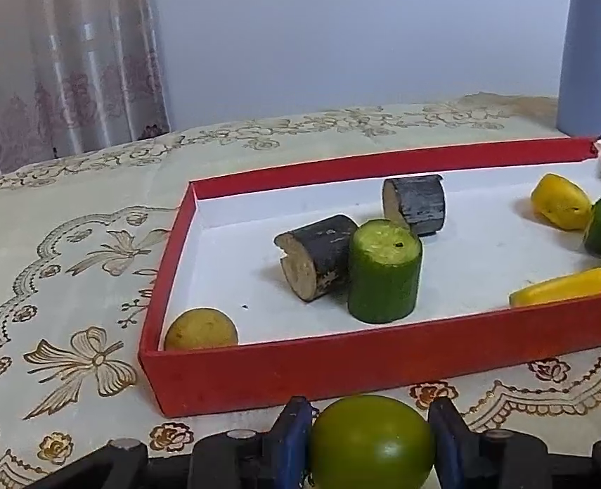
<question>how far is the surface at (443, 327) from the surface at (20, 302) in real life
[inches] Reply in plain English.</question>
<answer>It comes to 10 inches.</answer>
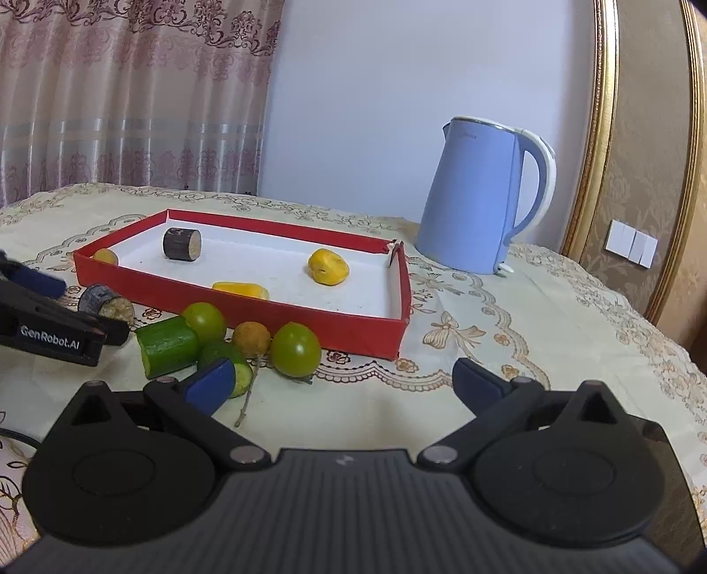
<question>how far is the surface at (570, 257) from the surface at (477, 324) in real life
[inches] Reply in plain English.</question>
<answer>It comes to 28 inches.</answer>
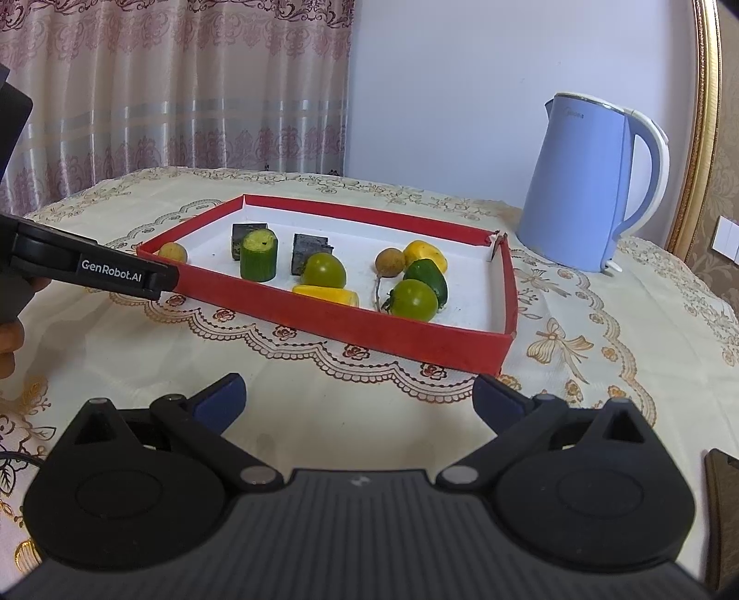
<question>how far is the surface at (439, 44) from the surface at (208, 533) in real life
[inches] Reply in plain English.</question>
<answer>It comes to 54 inches.</answer>
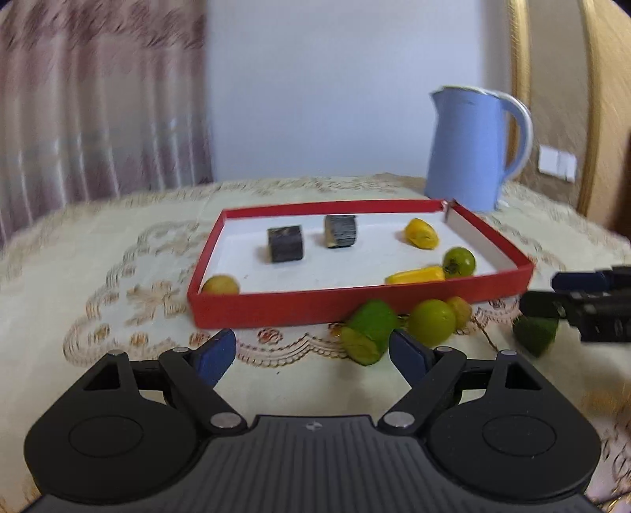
<question>how far is the surface at (272, 146) from the surface at (150, 329) in real life
[inches] Reply in plain English.</question>
<answer>It comes to 46 inches.</answer>
